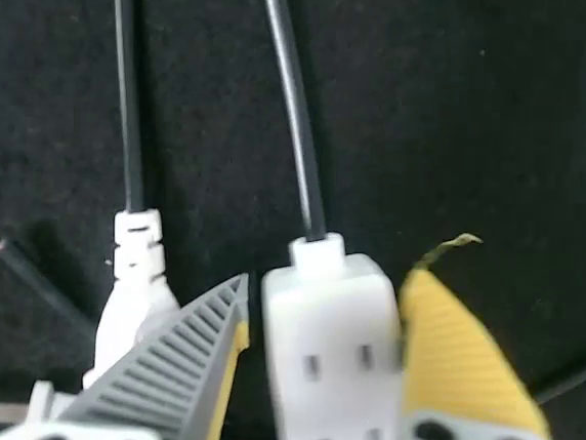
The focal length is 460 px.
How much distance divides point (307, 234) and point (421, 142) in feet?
0.123

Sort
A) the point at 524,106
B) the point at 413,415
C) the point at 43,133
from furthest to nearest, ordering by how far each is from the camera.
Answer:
the point at 524,106 > the point at 43,133 > the point at 413,415

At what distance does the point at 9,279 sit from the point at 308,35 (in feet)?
0.296

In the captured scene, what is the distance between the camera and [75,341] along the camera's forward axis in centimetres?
11.4

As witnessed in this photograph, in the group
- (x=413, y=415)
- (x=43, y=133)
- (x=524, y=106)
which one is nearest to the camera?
(x=413, y=415)

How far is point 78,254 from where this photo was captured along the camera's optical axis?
10.9cm

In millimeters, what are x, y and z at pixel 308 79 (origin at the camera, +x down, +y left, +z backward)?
(-33, -4, -111)

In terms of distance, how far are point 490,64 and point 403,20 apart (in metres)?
0.026

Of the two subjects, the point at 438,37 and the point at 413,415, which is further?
the point at 438,37

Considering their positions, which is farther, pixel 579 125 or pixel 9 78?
pixel 579 125

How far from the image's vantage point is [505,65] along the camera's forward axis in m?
0.119

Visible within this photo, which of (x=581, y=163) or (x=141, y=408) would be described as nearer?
(x=141, y=408)

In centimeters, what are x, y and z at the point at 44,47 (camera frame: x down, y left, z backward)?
(-3.7, 5.3, -9.7)

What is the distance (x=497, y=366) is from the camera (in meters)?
0.094

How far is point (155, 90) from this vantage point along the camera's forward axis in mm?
104

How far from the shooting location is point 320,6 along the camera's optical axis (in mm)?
107

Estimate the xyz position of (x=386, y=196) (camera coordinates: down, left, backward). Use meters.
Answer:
(-0.006, -0.024, -0.122)

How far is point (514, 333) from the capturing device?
0.140 m

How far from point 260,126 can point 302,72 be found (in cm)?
1.6

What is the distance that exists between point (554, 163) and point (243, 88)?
0.086 metres

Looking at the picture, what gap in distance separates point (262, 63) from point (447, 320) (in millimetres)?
72

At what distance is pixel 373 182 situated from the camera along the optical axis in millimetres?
120

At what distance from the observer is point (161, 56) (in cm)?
10.3
